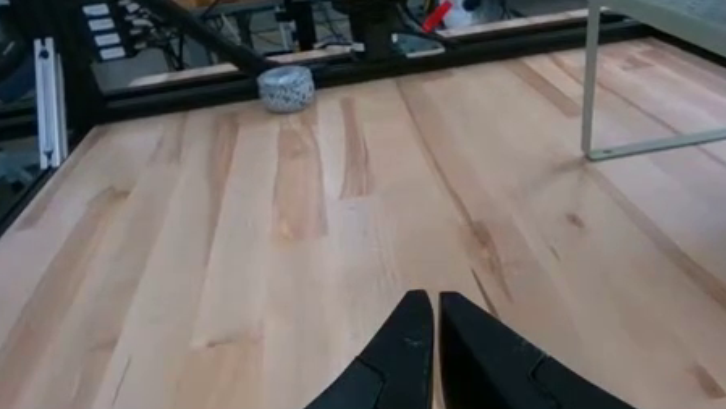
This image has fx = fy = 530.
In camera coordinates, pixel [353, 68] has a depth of 66.1 cm.
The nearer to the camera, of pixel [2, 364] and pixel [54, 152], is pixel [2, 364].
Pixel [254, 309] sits 32.8 cm from the camera.
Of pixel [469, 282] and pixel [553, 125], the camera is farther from pixel [553, 125].
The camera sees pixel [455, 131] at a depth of 50.7 cm.
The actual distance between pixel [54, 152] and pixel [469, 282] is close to 48.0 cm.
